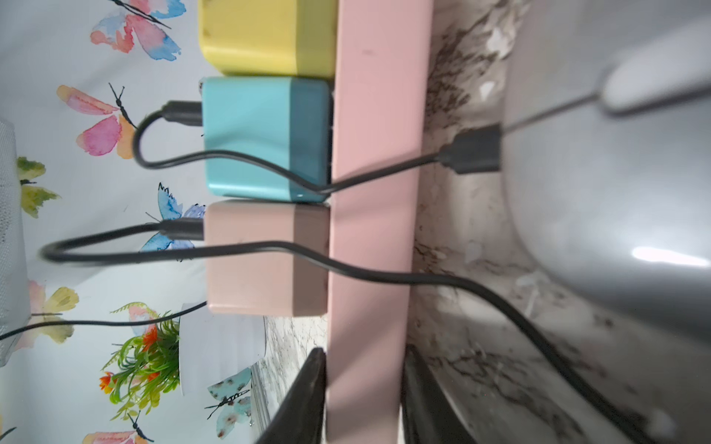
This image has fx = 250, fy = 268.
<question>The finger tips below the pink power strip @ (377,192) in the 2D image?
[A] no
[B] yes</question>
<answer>B</answer>
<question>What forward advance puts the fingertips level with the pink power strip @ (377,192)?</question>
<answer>9 millimeters.</answer>
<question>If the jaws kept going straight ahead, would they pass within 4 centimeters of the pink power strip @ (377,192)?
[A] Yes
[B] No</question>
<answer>B</answer>
